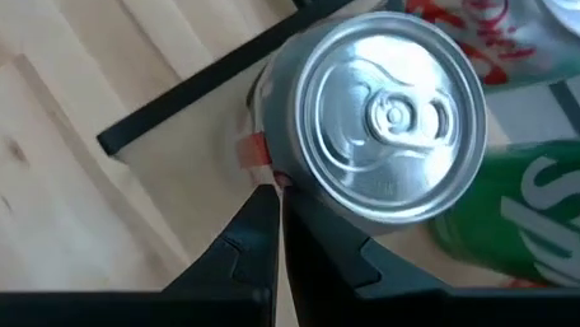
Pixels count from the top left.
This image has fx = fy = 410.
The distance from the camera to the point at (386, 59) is 11 cm.
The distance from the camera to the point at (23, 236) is 31 cm.
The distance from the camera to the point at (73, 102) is 33 cm.
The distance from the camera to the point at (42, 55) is 32 cm.
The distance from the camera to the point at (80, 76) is 33 cm.
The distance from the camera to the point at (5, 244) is 31 cm.
